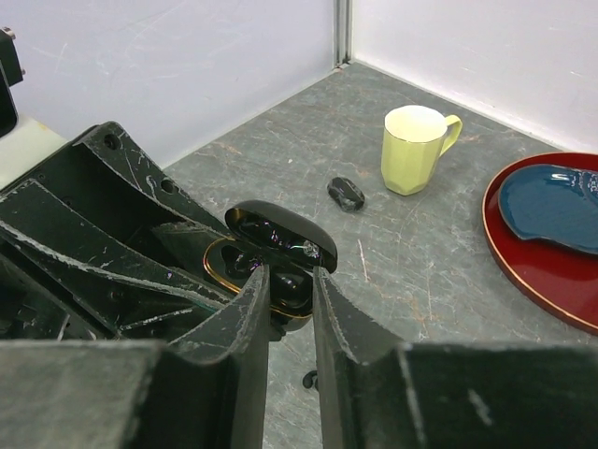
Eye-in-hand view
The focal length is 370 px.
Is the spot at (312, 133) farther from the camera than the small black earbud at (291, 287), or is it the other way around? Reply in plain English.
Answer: Checking the spot at (312, 133) against the small black earbud at (291, 287), the farther from the camera turns out to be the spot at (312, 133).
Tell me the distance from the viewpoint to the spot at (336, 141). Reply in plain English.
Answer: The scene depth at the spot at (336, 141) is 65.4 centimetres.
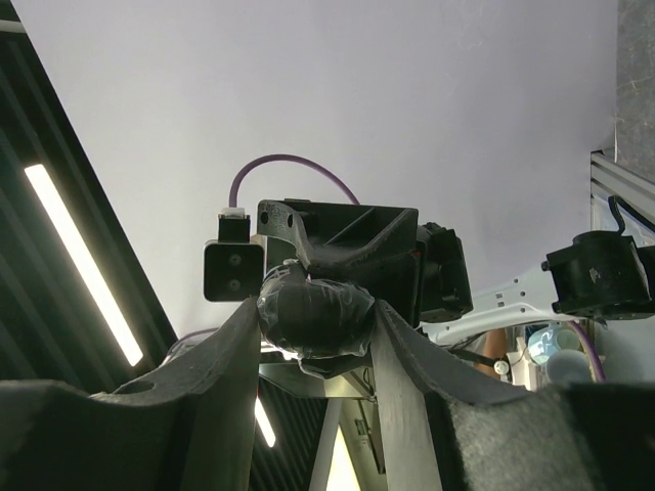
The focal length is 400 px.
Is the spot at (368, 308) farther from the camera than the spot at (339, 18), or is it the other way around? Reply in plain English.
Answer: Checking the spot at (368, 308) against the spot at (339, 18), the farther from the camera turns out to be the spot at (339, 18).
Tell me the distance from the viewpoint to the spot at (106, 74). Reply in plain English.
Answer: The scene depth at the spot at (106, 74) is 72.5 centimetres.
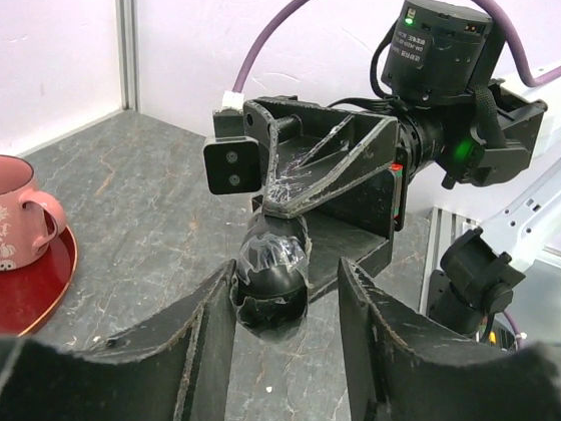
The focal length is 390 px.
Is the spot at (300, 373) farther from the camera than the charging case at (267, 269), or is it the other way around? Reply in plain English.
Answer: Checking the spot at (300, 373) against the charging case at (267, 269), the farther from the camera turns out to be the spot at (300, 373).
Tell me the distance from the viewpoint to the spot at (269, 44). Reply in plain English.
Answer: The scene depth at the spot at (269, 44) is 75.8 centimetres.
